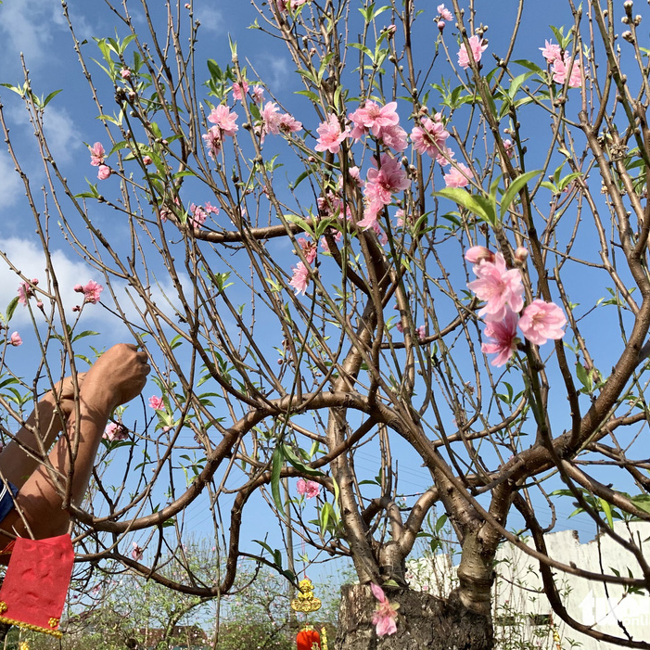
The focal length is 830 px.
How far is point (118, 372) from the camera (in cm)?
127.3
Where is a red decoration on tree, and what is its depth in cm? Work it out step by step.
Pixel: (35, 584)
Edge pixels: (20, 627), (56, 536)
Size in pixels = sqrt((56 - 20)^2 + (627 - 536)^2) = 98 px
Actual size: about 13.0 cm
Distance from the camera = focal length * actual size / size in pixels = 830 * 13.0 / 98 = 110.1 cm
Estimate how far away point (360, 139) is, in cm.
104.9
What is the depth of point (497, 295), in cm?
73.6
